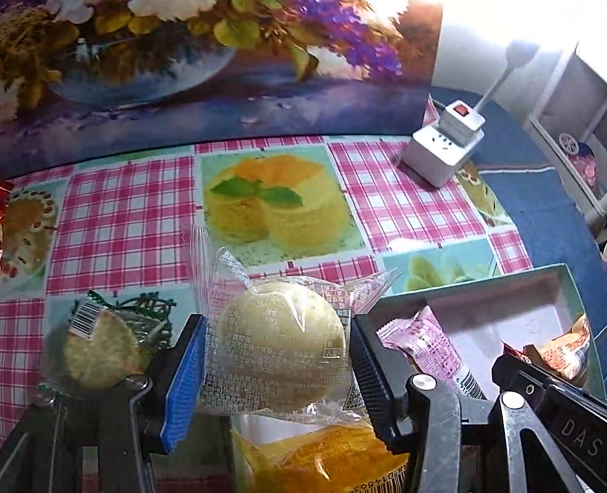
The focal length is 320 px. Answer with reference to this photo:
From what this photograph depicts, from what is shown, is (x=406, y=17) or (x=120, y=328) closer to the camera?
(x=120, y=328)

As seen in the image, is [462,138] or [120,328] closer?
[120,328]

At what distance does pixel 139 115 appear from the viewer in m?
0.236

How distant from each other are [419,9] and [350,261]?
24.5 cm

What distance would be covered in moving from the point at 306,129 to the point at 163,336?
0.221 m

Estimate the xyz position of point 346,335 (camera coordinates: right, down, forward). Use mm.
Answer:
(19, 39, 135)

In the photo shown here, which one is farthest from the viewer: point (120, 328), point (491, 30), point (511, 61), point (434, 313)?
point (491, 30)

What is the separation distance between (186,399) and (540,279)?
290mm

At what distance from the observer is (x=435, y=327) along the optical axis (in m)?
0.174

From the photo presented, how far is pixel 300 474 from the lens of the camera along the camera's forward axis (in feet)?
0.366

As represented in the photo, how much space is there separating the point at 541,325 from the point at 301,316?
23.5cm

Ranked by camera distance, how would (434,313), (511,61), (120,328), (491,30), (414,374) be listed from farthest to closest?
(491,30)
(511,61)
(434,313)
(120,328)
(414,374)

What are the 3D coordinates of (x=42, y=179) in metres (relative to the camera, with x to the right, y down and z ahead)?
(-0.255, -0.066, 0.229)

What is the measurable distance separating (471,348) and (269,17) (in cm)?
29.9

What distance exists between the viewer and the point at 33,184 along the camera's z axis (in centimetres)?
22.4

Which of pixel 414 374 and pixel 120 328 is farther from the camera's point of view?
pixel 120 328

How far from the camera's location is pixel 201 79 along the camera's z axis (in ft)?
0.761

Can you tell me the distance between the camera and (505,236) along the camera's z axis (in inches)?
10.44

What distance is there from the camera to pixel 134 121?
0.239 m

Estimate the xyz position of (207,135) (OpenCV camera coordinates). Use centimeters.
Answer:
(-8.7, -10.2, 27.0)

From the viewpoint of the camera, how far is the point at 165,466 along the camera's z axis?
0.456 ft

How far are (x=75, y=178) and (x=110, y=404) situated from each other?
10.23 inches

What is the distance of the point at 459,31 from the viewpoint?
0.341m
